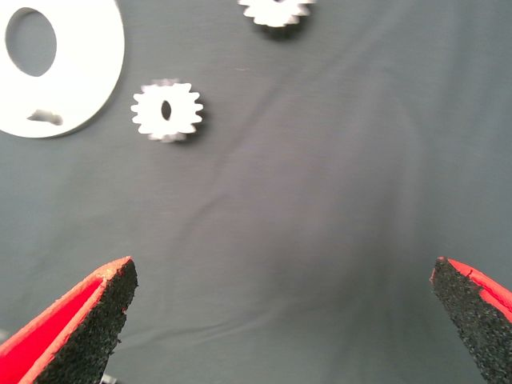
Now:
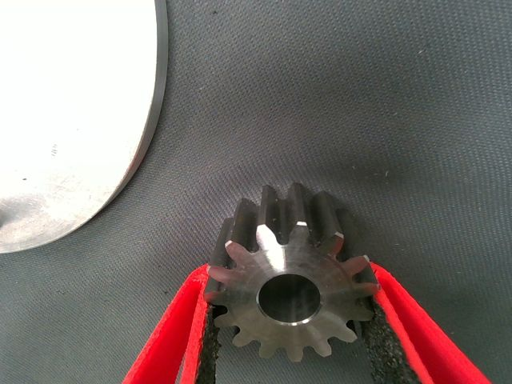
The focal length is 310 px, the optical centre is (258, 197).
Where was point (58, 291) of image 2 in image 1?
[85, 153]
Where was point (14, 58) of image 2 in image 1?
[74, 49]
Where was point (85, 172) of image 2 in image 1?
[97, 85]
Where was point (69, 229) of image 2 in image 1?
[91, 111]
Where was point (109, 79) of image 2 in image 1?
[105, 49]
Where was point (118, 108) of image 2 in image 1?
[108, 57]
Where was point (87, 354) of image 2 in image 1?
[98, 190]
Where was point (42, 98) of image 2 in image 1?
[82, 60]
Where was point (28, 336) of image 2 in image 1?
[70, 185]
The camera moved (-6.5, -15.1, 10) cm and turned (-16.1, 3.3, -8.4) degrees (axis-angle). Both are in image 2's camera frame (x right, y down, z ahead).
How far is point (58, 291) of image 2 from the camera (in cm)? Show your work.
In image 1: (85, 153)
Lens distortion: small
Without the rotation = (85, 153) rotated by (16.1, -3.3, 8.4) degrees = (58, 24)
Shift in y = 24 - 291 = -267 px
Pixels from centre = 24 - 197 = -173 px
Depth = (focal length · move down - pixels from centre · move ahead) / shift = (310 · (-15.1) - (-173) · 10) / (-267) = (-4681 - (-1730)) / (-267) = -2951 / (-267) = 11.1 cm
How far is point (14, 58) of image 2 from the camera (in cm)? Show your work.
In image 1: (74, 49)
Lens distortion: small
Without the rotation = (74, 49) rotated by (16.1, -3.3, 8.4) degrees = (41, -125)
Shift in y = -125 - 58 = -183 px
Pixels from centre = -125 - 197 = -322 px
Depth = (focal length · move down - pixels from centre · move ahead) / shift = (310 · (-15.1) - (-322) · 10) / (-183) = (-4681 - (-3220)) / (-183) = -1461 / (-183) = 8.0 cm
